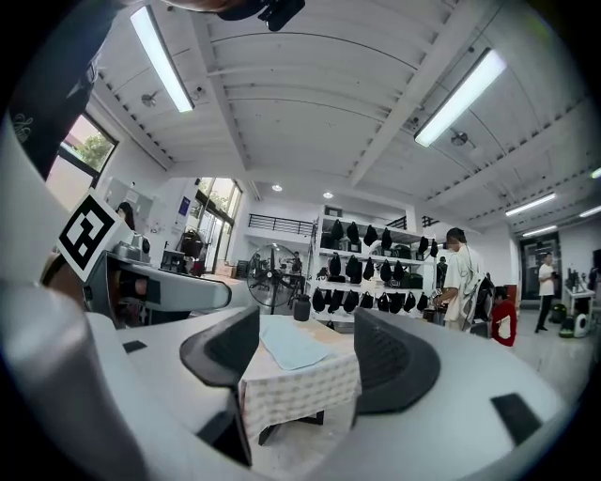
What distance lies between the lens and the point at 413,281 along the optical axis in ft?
6.12

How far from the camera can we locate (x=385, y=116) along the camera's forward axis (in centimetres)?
121.2

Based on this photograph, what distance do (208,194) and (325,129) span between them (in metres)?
4.77

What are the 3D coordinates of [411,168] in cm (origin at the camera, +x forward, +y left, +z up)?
(187.6, -181.7, 115.9)

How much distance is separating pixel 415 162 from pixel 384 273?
181.3cm

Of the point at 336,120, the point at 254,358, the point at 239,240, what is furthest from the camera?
the point at 239,240

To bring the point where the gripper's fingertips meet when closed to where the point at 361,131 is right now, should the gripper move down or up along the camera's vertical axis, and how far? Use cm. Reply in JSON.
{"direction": "up", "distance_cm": 144.1}

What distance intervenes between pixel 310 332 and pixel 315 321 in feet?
0.74

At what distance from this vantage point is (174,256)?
2.79 metres

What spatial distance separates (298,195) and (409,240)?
5719 mm

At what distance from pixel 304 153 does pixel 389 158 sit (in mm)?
1343

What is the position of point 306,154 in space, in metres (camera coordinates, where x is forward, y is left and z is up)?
(2.105, -0.064, 1.359)

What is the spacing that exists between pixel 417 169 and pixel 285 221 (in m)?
6.52

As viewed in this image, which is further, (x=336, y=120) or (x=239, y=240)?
(x=239, y=240)

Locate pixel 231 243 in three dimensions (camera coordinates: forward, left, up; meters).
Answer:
(6.632, 3.557, -0.283)

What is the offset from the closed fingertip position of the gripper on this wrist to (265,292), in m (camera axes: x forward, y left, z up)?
(1.673, 0.490, -0.672)

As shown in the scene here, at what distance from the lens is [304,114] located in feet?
4.59

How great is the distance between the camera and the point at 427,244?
5.696 feet

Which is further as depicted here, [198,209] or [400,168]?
[198,209]

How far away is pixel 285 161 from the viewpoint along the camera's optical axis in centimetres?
231.2

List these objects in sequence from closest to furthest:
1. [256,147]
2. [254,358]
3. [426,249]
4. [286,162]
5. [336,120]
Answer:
[254,358] < [336,120] < [426,249] < [256,147] < [286,162]

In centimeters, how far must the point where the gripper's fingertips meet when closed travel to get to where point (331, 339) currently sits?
95.3

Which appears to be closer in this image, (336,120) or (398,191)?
(336,120)

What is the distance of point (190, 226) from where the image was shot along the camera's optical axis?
3738 millimetres

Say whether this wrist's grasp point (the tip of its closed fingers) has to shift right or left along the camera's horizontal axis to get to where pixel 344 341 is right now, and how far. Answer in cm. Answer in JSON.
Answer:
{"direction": "right", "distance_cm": 27.5}

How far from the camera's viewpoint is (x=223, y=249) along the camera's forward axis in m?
6.40

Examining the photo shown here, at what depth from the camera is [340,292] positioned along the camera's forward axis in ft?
5.29
